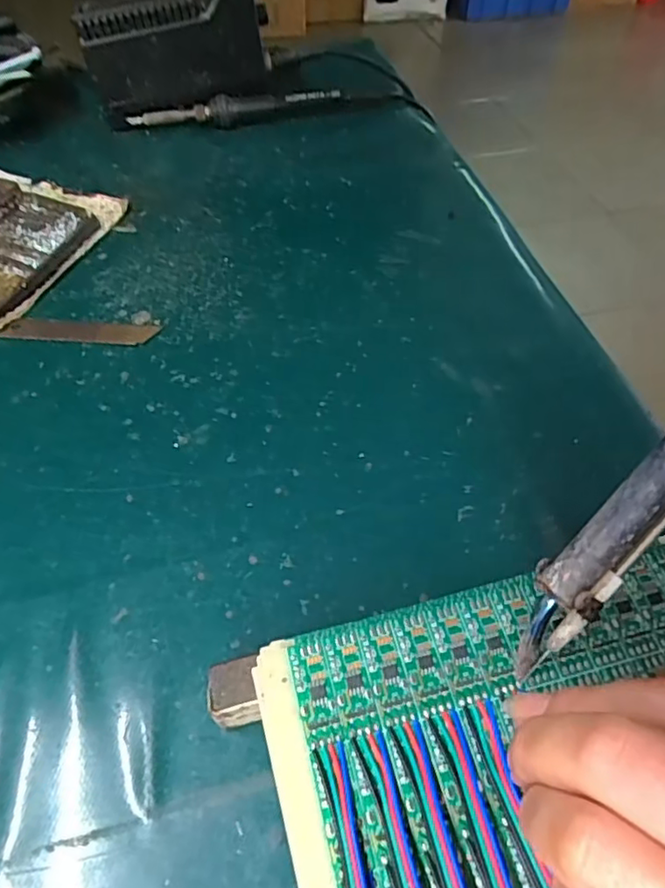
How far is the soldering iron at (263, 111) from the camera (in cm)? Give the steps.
Opposite edges: (125, 117), (402, 102)
Physical span across the line of sight: about 23.9 cm
Span in pixels = sqrt((402 - 125)^2 + (117 - 102)^2) = 277 px
Focal length: about 590 px
Depth = focal length * physical span / span in pixels = 590 * 23.9 / 277 = 50.9 cm
